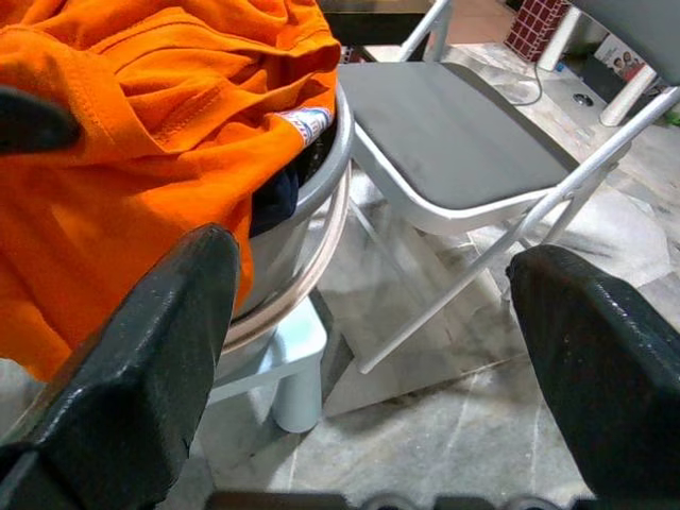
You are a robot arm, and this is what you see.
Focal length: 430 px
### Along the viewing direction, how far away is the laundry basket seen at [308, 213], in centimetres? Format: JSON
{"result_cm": 28.0}

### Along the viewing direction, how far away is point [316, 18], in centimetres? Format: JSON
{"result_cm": 33.7}

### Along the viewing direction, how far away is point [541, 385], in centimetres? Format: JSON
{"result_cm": 8.9}

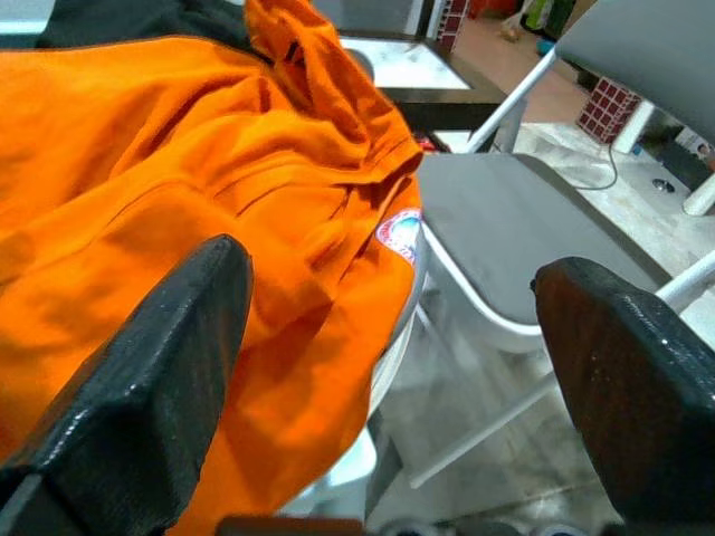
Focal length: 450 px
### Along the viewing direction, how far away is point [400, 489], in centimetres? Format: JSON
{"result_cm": 81.0}

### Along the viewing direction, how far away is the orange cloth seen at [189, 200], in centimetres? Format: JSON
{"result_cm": 17.8}

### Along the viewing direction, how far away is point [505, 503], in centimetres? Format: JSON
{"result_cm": 82.2}

